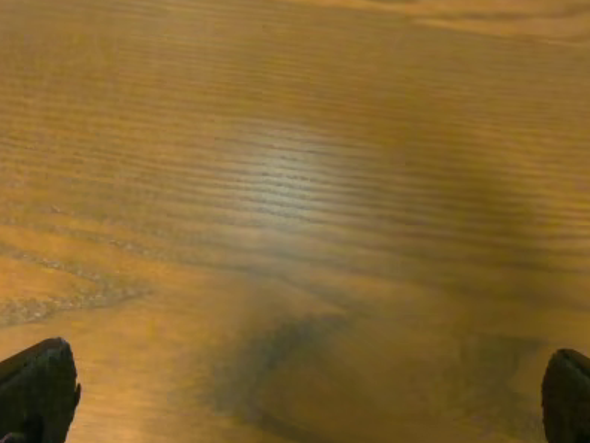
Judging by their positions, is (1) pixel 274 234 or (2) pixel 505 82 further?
(2) pixel 505 82

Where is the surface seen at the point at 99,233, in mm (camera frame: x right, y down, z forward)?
(-80, 5, 200)

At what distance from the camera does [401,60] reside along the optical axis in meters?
0.26

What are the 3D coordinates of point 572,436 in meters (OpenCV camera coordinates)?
(0.049, 0.038, 0.085)

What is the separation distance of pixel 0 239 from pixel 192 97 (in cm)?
10.4

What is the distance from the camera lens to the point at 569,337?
19.6 centimetres

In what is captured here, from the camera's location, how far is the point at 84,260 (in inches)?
7.65

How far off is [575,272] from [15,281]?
23.2 centimetres

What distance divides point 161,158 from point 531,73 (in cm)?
20.5

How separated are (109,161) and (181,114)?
0.132ft

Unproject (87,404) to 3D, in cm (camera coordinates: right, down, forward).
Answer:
(-7.2, 6.4, 17.1)

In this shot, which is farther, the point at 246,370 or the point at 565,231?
the point at 565,231

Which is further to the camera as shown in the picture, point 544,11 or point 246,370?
point 544,11

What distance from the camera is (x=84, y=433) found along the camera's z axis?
167mm

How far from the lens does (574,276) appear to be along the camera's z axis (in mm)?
208

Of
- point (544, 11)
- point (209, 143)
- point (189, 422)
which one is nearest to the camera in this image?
point (189, 422)

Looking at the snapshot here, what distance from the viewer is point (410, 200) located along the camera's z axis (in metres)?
0.22

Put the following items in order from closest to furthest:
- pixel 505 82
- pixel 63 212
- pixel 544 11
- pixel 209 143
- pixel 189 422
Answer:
pixel 189 422
pixel 63 212
pixel 209 143
pixel 505 82
pixel 544 11

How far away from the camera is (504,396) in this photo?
0.602 feet

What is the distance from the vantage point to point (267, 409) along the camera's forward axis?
175mm

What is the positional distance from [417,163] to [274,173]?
0.226ft

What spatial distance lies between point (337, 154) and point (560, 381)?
0.15 meters

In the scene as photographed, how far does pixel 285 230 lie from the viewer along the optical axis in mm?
207
